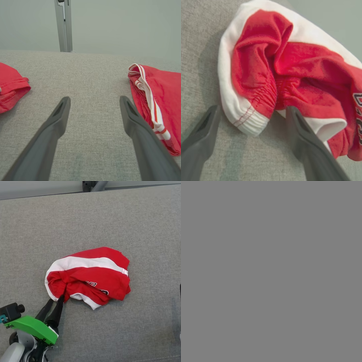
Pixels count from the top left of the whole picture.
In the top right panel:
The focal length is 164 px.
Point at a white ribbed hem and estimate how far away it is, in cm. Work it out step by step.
Position in the image: (247, 122)
Edge pixels: (244, 116), (261, 131)
Apparent size = sqrt((261 - 244)**2 + (131 - 116)**2) = 23 px
True size ~ 1.5 cm
Distance from the camera = focal length * true size / apparent size = 164 * 1.5 / 23 = 10.7 cm
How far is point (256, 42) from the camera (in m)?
0.098
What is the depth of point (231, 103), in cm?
9.7
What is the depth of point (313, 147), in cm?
7.5
